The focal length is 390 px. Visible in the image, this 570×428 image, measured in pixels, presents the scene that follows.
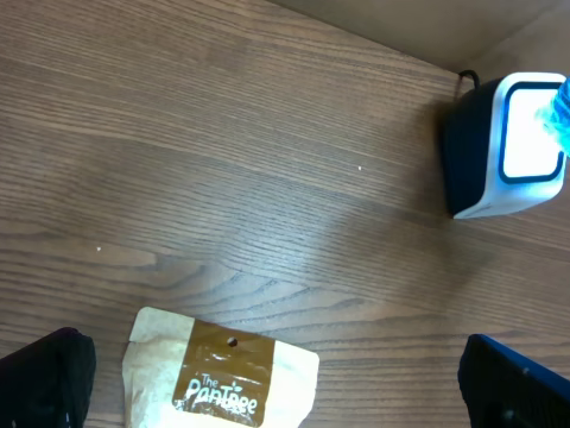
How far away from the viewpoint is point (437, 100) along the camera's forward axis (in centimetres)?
41.0

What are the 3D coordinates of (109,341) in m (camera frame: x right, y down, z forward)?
(-0.134, 0.097, 0.289)

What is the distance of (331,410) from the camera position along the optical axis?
0.333 meters

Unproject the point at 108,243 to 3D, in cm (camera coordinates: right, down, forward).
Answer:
(-13.8, 2.3, 29.8)

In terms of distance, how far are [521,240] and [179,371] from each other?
368mm

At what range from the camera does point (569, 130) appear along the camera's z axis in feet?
0.937

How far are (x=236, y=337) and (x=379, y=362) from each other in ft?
0.446

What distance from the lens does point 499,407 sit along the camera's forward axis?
8.2 cm

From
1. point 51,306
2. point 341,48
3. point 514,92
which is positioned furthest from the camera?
point 341,48

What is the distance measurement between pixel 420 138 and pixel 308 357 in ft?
0.792

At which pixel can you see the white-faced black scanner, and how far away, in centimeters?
[505, 144], 33.0 centimeters

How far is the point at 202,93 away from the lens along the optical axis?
336mm

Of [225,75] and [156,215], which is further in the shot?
[225,75]

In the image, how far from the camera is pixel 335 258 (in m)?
0.352

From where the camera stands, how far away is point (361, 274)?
35.7 centimetres

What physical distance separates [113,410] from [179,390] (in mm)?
58

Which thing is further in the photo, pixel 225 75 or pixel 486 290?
pixel 486 290

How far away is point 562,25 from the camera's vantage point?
33.8 centimetres
